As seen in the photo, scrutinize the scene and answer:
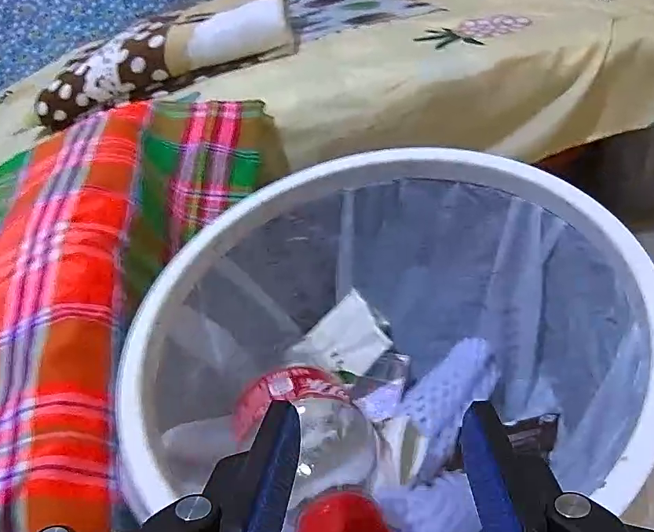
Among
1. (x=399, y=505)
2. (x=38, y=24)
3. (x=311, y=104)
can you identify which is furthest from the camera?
(x=38, y=24)

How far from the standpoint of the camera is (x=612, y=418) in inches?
6.63

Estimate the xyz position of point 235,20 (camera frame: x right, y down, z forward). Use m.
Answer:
(-0.153, -0.392, 0.696)

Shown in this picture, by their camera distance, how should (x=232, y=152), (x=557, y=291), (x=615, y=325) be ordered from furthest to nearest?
1. (x=232, y=152)
2. (x=557, y=291)
3. (x=615, y=325)

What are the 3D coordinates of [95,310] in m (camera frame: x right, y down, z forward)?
(-0.134, 0.024, 0.256)

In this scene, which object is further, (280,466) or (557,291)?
(557,291)

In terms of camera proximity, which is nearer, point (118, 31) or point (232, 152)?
point (232, 152)

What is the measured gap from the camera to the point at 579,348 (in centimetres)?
23.9

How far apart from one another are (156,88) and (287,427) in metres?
0.78

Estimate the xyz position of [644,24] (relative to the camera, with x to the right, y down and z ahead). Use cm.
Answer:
(49.3, -40.0, 58.2)

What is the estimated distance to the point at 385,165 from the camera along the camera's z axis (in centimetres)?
27.9

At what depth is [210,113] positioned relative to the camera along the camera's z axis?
53.9 centimetres

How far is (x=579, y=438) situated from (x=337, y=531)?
0.13 m

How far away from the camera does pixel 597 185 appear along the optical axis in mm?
876

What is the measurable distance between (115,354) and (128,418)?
2.79 inches

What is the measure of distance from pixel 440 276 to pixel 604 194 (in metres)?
0.77

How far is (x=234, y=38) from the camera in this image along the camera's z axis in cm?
69.8

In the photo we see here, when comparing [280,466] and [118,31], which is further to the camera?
[118,31]

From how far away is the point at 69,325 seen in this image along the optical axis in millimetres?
240

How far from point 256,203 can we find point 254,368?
0.328 feet

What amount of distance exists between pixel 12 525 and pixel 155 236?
0.834 feet

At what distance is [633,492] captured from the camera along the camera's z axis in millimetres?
115

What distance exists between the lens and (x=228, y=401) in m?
0.27
